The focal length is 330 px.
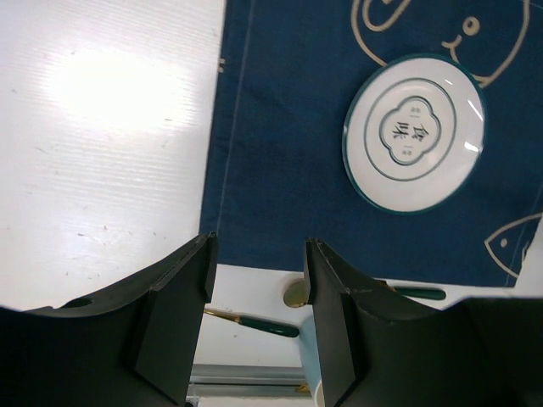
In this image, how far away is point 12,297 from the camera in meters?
0.358

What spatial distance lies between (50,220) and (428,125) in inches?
16.90

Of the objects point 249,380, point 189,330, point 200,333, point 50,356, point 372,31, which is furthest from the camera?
point 249,380

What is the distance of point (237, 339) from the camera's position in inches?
16.85

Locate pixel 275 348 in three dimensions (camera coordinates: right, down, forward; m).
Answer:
(0.005, 0.190, 0.443)

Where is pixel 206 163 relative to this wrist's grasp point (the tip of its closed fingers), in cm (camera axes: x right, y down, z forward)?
(-6.3, -6.3, 20.7)

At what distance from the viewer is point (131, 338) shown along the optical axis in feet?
0.230

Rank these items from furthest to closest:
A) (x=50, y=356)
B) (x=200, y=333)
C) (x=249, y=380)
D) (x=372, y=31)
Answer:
(x=249, y=380)
(x=200, y=333)
(x=372, y=31)
(x=50, y=356)

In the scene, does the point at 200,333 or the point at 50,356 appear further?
the point at 200,333

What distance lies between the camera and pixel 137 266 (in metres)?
0.375

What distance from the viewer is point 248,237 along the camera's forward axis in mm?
385

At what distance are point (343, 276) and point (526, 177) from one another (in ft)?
1.541

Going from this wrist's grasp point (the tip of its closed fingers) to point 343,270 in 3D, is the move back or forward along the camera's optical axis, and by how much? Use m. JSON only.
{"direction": "back", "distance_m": 0.046}

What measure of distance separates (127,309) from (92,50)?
321 millimetres

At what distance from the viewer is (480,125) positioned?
39.5cm

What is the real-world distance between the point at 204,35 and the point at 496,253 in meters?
0.471

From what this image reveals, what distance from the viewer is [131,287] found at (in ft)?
0.288

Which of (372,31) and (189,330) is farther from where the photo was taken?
(372,31)

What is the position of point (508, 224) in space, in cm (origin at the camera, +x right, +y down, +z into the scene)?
(32.7, 2.4, 45.5)

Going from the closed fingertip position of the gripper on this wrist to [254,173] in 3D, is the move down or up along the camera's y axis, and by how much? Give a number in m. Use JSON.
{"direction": "up", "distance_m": 0.053}

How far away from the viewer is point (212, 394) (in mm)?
441

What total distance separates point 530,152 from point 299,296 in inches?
13.85

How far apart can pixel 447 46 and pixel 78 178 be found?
16.59 inches

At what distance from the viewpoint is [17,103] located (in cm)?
30.8

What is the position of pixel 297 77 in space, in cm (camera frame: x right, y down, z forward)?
(2.7, -13.5, 34.7)

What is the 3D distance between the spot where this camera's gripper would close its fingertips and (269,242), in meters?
0.243

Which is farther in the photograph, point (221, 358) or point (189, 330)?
point (221, 358)
